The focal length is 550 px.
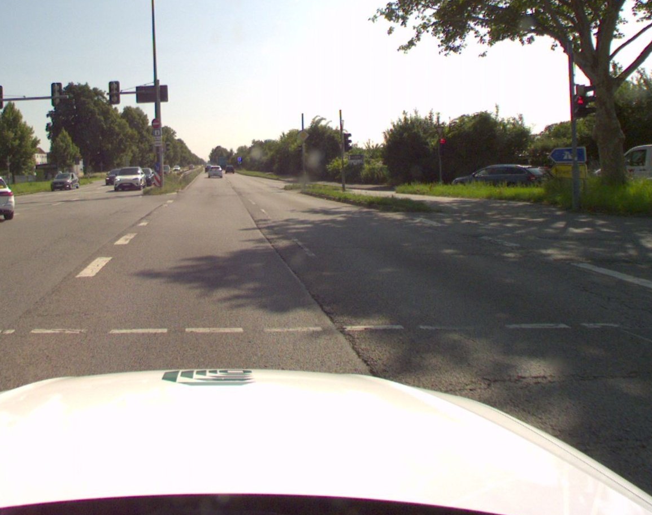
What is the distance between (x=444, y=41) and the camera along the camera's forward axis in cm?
2441

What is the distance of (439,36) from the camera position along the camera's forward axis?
83.1ft

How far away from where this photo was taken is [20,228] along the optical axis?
12957 mm

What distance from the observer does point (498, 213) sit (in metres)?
15.3

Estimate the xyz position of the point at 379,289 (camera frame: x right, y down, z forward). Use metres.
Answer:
(0.54, 0.34, 6.82)

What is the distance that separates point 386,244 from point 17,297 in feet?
20.4

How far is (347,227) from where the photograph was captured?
41.9 ft

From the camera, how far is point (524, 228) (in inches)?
487

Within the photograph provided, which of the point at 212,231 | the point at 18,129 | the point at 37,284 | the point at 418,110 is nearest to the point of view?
the point at 37,284

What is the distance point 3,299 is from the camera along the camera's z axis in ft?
19.2

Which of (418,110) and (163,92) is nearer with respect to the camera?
(163,92)

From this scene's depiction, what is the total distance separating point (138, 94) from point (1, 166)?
4452 centimetres

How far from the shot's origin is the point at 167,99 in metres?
30.4

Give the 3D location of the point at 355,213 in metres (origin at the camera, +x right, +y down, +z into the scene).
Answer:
(0.70, -1.24, 15.94)

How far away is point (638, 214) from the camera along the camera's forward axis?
14.7m

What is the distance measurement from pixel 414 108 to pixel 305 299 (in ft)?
131

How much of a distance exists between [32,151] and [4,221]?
55.4 metres

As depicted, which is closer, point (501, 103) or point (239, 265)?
point (239, 265)

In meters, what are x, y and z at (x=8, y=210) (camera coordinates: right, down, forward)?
(-9.32, -1.20, 14.64)

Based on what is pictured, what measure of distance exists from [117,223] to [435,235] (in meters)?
7.68

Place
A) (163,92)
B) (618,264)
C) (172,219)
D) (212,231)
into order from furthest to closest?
(163,92) > (172,219) > (212,231) > (618,264)

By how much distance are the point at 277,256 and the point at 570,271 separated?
393cm

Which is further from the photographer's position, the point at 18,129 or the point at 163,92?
the point at 18,129
